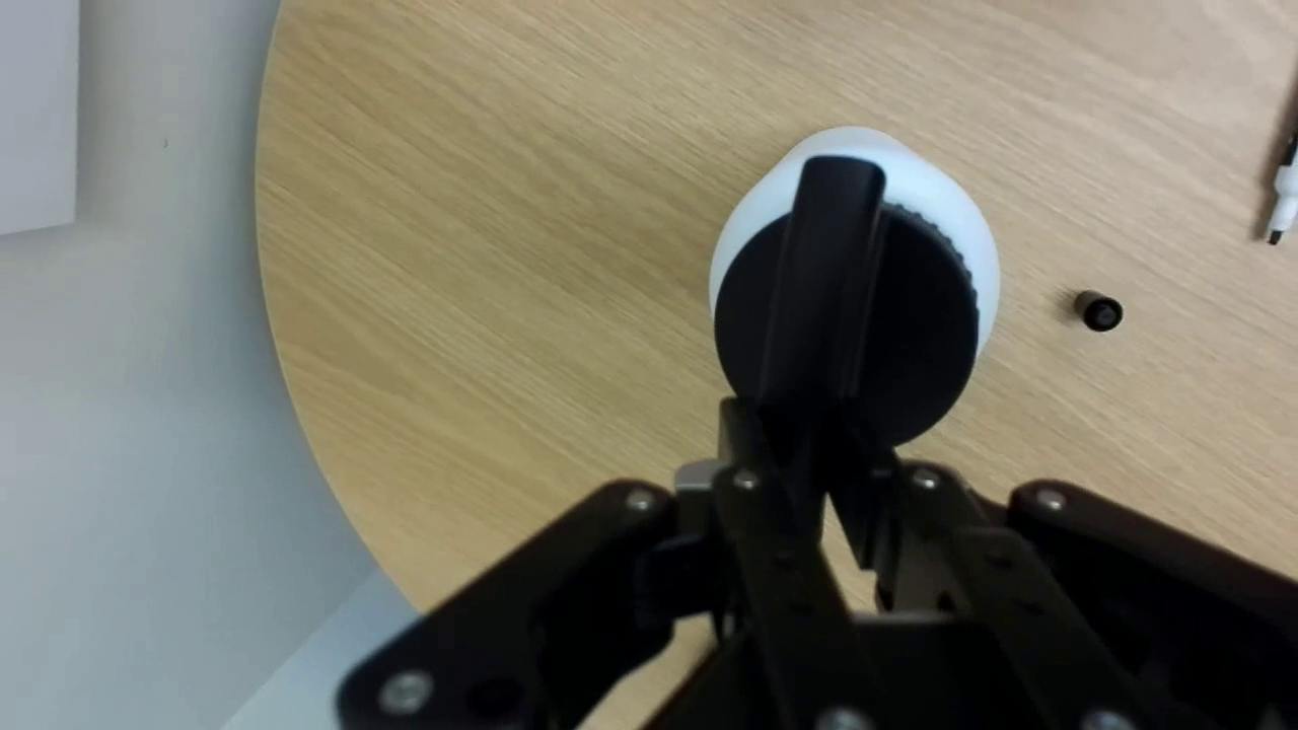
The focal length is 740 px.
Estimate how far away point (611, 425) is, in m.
0.489
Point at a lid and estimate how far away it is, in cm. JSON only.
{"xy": [918, 324], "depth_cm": 19.4}
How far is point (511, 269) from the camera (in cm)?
46.8
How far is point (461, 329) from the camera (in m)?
0.491
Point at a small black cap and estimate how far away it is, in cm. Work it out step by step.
Location: (1098, 311)
Edge pixels: (1073, 301), (1119, 322)
Apparent size = √((1119 − 1073)² + (322 − 301)²) = 51 px
True size ≈ 2.5 cm
Distance from the camera = focal length × true size / apparent size = 740 × 2.5 / 51 = 36.3 cm
